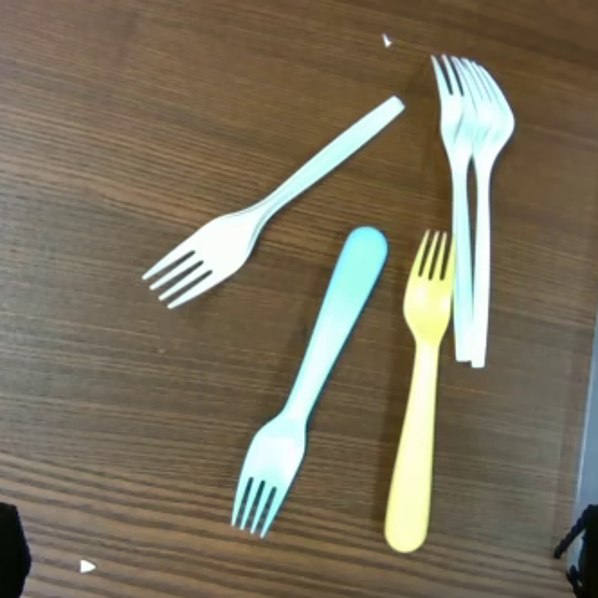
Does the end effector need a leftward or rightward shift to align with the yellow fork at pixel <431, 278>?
right
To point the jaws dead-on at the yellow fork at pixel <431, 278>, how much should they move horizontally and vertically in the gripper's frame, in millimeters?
right by 66 mm, then down by 40 mm
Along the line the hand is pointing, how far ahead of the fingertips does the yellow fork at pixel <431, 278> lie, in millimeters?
213 mm
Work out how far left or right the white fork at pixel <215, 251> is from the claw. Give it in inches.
left by 1.7 in
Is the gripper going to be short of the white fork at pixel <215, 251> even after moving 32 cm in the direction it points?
no
